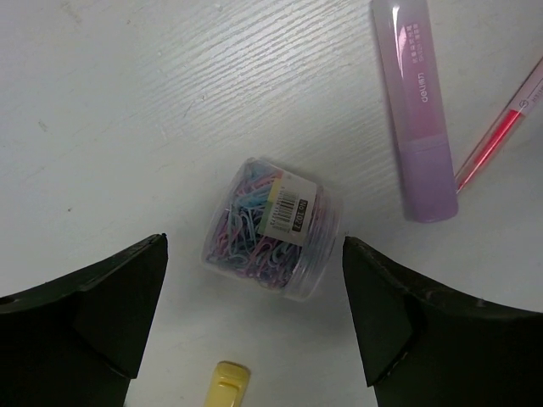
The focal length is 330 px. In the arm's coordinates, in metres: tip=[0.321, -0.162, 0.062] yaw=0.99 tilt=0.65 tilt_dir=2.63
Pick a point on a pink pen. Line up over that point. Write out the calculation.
Pink pen: pixel (501, 136)
Going straight down, the gripper lands at: (253, 244)
Gap right in the picture: about 0.125 m
Gap up in the picture: about 0.046 m
Picture right, in the arm's axes = (cos(yaw), sin(yaw)) = (cos(0.99), sin(0.99)) = (0.549, 0.836)
Picture up, in the arm's axes = (-sin(yaw), cos(yaw)) = (-0.836, 0.549)
Move = gap right * picture right + gap up * picture up = 0.125 * (0.549, 0.836) + 0.046 * (-0.836, 0.549) = (0.030, 0.130) m
New position = tip + move = (0.321, -0.162) + (0.030, 0.130) = (0.351, -0.032) m
Distance to move = sqrt(0.030^2 + 0.130^2) = 0.133 m
Lined up already (within 0.02 m)? 0.133 >= 0.02, so no
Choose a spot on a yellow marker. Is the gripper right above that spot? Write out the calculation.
Yellow marker: pixel (230, 382)
Going straight down, the gripper lands at: (253, 244)
Gap right in the picture: about -0.022 m
Gap up in the picture: about -0.112 m
Picture right, in the arm's axes = (cos(yaw), sin(yaw)) = (cos(0.99), sin(0.99)) = (0.549, 0.836)
Picture up, in the arm's axes = (-sin(yaw), cos(yaw)) = (-0.836, 0.549)
Move = gap right * picture right + gap up * picture up = -0.022 * (0.549, 0.836) + (-0.112) * (-0.836, 0.549) = (0.082, -0.080) m
New position = tip + move = (0.321, -0.162) + (0.082, -0.080) = (0.403, -0.242) m
Distance to move = sqrt(0.082^2 + (-0.080)^2) = 0.115 m
Lined up (within 0.02 m)? 0.115 >= 0.02, so no
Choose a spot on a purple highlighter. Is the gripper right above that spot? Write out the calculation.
Purple highlighter: pixel (416, 111)
Going straight down, the gripper lands at: (253, 244)
Gap right in the picture: about 0.076 m
Gap up in the picture: about 0.059 m
Picture right, in the arm's axes = (cos(yaw), sin(yaw)) = (cos(0.99), sin(0.99)) = (0.549, 0.836)
Picture up, in the arm's axes = (-sin(yaw), cos(yaw)) = (-0.836, 0.549)
Move = gap right * picture right + gap up * picture up = 0.076 * (0.549, 0.836) + 0.059 * (-0.836, 0.549) = (-0.008, 0.096) m
New position = tip + move = (0.321, -0.162) + (-0.008, 0.096) = (0.313, -0.066) m
Distance to move = sqrt((-0.008)^2 + 0.096^2) = 0.096 m
Lined up (within 0.02 m)? 0.096 >= 0.02, so no
